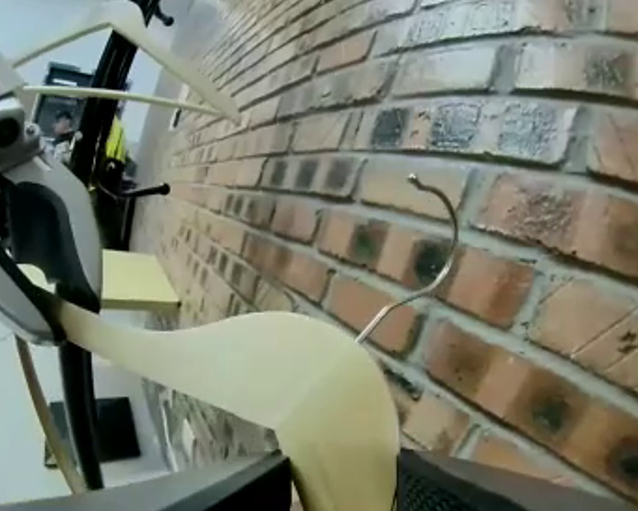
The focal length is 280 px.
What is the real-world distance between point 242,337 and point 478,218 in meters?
0.187

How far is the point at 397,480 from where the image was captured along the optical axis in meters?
0.076

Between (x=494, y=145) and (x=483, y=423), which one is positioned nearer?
(x=483, y=423)

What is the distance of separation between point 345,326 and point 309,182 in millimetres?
196

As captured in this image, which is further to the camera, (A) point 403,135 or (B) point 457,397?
(A) point 403,135

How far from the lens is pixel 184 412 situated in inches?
28.42

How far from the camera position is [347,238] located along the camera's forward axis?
304 millimetres

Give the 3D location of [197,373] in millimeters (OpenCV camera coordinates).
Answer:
(-50, 45, 103)

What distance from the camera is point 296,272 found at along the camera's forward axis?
365 mm

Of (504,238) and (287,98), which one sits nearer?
(504,238)

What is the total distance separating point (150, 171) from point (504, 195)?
7.865 feet

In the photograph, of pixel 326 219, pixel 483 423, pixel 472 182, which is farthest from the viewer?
pixel 326 219

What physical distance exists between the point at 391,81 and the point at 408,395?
32.2cm

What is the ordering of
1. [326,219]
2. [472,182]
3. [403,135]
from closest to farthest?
1. [472,182]
2. [403,135]
3. [326,219]

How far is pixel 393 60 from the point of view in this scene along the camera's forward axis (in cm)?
29.4

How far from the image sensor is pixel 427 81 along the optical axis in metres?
0.255

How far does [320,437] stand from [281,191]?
382 millimetres

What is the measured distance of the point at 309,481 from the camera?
8.2cm

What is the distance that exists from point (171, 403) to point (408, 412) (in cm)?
94.3

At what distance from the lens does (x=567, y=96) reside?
0.154 meters

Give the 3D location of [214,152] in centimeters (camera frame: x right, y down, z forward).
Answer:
(-27.9, -28.0, 74.6)

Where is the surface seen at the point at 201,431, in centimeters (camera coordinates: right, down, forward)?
(-31.1, 42.9, 60.0)

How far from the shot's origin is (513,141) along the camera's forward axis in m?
0.184
